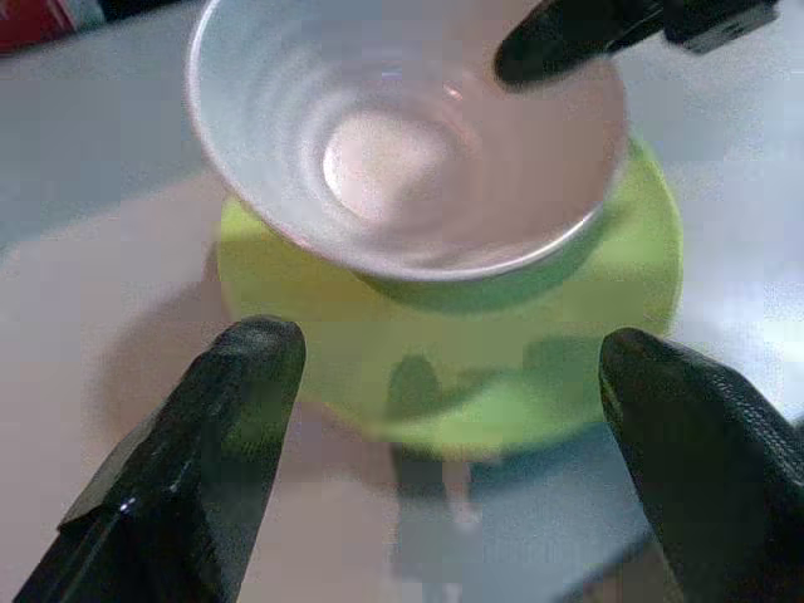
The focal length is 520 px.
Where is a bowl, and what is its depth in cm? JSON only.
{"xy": [361, 122], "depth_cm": 22.5}
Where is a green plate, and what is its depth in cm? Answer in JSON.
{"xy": [465, 369], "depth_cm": 19.3}
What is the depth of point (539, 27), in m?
0.191
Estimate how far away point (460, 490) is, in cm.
17.3
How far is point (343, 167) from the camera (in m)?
0.218
